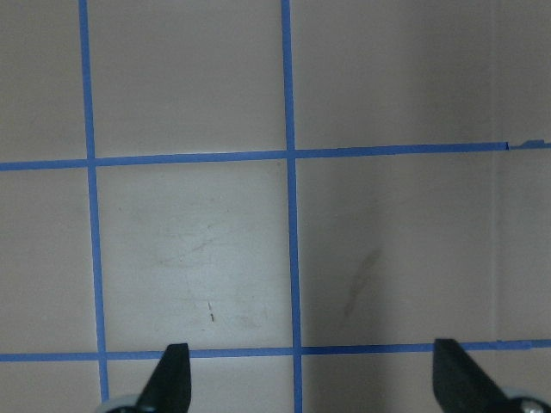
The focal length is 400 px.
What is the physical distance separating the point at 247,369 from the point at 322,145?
11.39 inches

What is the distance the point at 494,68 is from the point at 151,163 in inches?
16.59

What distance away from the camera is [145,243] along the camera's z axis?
487 millimetres

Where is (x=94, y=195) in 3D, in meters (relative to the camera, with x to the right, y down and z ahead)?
(-0.225, -0.012, 0.485)

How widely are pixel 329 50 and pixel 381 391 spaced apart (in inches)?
16.46

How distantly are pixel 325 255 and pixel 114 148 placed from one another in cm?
28.5

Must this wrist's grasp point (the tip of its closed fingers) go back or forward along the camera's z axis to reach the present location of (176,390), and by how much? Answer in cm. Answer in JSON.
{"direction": "back", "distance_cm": 3.4}

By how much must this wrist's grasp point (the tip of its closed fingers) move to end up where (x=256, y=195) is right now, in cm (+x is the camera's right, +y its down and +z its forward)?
(-4.0, -7.1, 32.0)

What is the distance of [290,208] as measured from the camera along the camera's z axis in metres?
0.480

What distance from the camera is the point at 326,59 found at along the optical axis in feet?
1.538

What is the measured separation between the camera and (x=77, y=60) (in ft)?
1.563

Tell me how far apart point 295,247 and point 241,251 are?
0.066 m

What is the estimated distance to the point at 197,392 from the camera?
49.5 centimetres

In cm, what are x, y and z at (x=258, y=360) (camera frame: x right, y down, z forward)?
(-2.5, 19.2, 49.1)

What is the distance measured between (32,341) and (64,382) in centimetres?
6.6

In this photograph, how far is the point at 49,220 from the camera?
48.8 centimetres

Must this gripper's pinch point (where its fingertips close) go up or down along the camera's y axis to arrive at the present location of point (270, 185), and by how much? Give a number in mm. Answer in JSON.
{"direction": "up", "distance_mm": 83}

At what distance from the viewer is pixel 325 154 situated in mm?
475

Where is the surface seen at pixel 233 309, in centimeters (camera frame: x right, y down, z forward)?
(-5.6, 12.7, 48.9)

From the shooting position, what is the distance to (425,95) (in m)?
0.468

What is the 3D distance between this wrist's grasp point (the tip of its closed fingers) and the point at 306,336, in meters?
0.344

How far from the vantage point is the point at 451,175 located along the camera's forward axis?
47.2 cm
